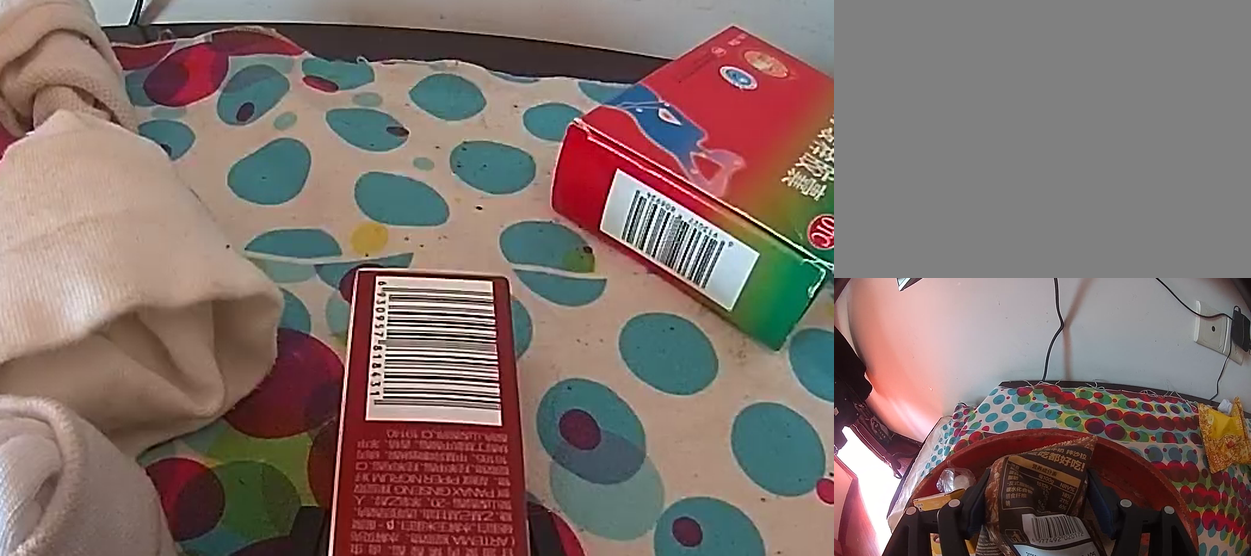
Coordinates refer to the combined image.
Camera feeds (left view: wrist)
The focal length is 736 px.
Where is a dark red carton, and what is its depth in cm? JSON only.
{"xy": [432, 433], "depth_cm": 11.2}
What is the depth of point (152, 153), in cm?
13.9
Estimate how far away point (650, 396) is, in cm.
15.6
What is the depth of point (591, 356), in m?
0.162
